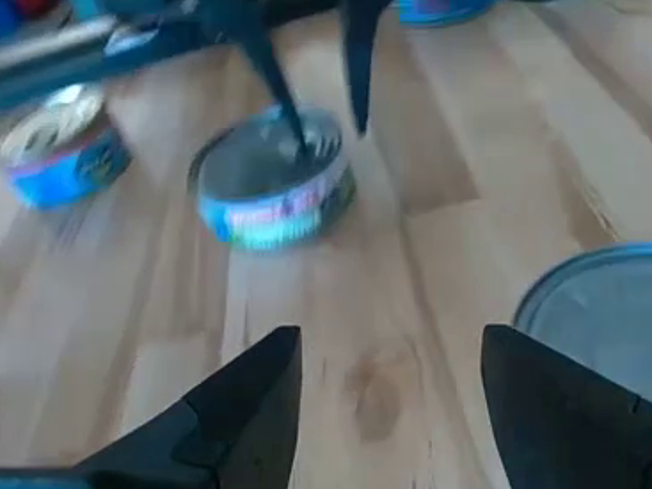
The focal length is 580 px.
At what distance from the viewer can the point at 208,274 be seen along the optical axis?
0.985 feet

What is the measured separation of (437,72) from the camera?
1.264ft

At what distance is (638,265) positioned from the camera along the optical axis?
189 millimetres

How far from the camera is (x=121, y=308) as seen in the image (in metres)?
0.30

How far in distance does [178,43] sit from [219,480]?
1.742 feet

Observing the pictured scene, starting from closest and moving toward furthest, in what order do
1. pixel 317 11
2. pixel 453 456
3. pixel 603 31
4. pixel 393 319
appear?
pixel 453 456 < pixel 393 319 < pixel 603 31 < pixel 317 11

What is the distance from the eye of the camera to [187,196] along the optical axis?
1.181ft

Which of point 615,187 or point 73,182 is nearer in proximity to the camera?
point 615,187

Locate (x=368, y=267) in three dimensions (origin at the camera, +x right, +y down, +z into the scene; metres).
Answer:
(0.020, 0.011, 0.270)

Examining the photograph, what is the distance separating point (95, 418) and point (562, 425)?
8.89 inches

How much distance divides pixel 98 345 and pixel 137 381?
0.125 ft

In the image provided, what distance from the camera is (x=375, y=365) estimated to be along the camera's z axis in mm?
229

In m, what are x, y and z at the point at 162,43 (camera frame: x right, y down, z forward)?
(-0.148, -0.183, 0.531)

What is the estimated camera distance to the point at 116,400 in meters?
0.26

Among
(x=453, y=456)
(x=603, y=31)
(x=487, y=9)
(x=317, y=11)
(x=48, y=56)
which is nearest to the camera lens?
(x=453, y=456)

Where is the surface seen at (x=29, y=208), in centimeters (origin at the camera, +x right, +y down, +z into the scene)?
(-20.6, -2.5, 40.6)

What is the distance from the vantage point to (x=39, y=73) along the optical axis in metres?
0.56

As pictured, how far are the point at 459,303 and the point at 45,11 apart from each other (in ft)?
14.20

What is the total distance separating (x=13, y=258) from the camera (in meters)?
0.36

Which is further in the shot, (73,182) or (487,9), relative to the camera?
(487,9)

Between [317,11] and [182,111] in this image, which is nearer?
[182,111]

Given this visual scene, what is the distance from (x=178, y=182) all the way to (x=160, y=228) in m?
0.04

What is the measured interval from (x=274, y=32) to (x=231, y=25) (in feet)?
0.82
